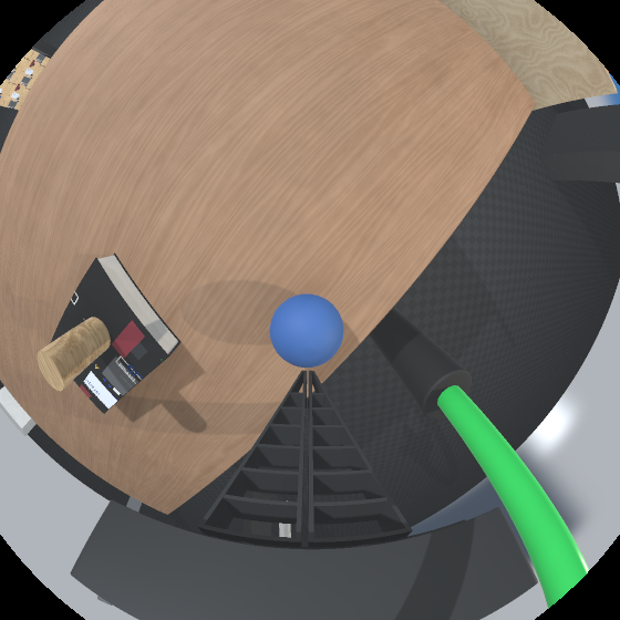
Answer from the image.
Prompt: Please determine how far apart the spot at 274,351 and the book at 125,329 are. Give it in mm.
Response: 166 millimeters

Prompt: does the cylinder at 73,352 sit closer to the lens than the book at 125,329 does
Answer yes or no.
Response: yes

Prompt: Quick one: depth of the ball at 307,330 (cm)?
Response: 18.1 centimeters

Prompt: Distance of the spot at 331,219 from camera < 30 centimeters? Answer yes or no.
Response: yes

